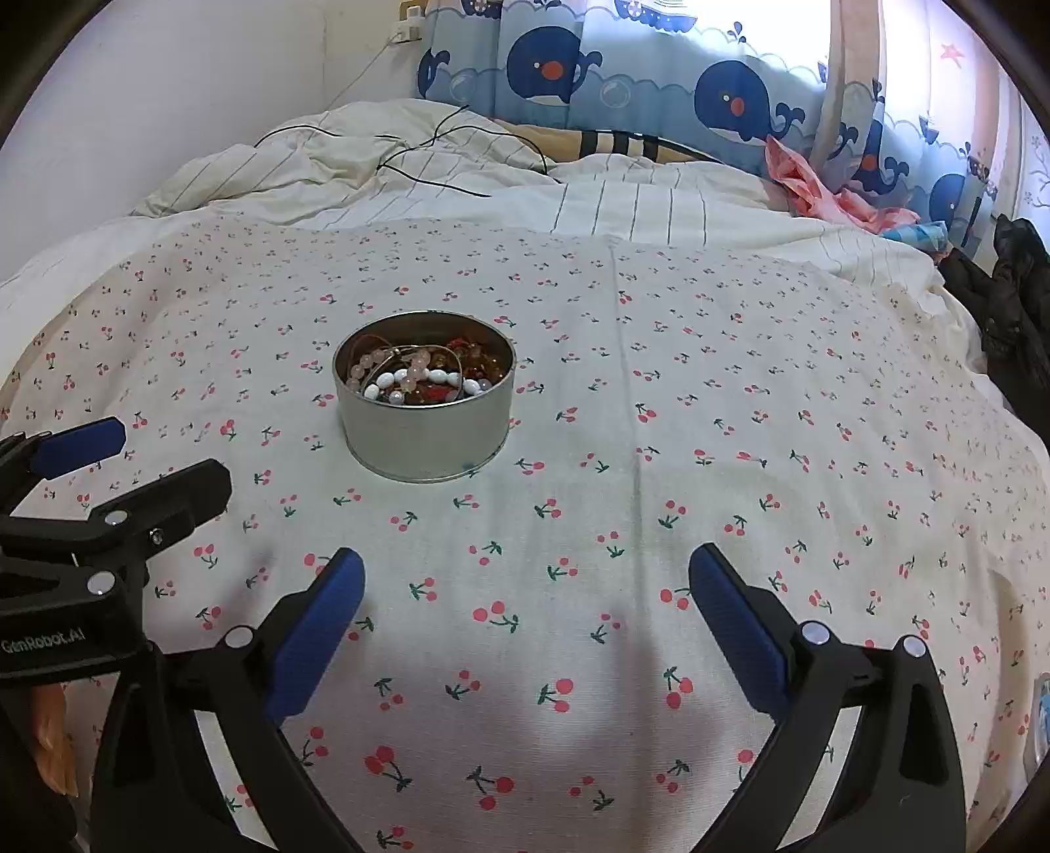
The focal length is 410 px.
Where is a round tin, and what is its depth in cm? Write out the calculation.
Location: (439, 442)
Edge pixels: (337, 396), (512, 396)
Size in the image = 512 − 337 = 175 px
True size ≈ 8.7 cm
Distance = focal length × true size / size in the image = 410 × 8.7 / 175 = 20.4 cm
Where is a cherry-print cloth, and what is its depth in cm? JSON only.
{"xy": [530, 685], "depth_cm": 13.0}
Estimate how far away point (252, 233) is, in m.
0.448
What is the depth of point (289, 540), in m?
0.165
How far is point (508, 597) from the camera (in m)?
0.157
